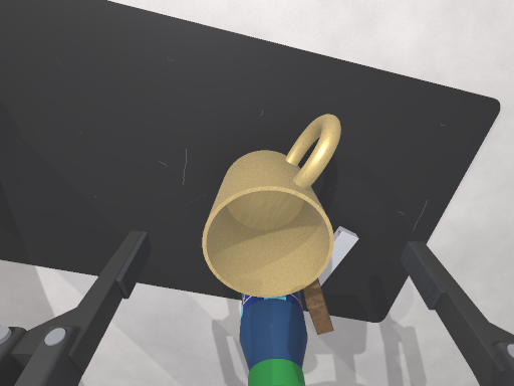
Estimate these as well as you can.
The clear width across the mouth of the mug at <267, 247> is 67 mm.
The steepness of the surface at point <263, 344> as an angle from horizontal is 71 degrees.
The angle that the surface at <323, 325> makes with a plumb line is 90 degrees.
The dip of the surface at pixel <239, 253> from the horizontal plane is 89 degrees.
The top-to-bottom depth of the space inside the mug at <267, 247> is 71 mm.
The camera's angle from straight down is 23 degrees.
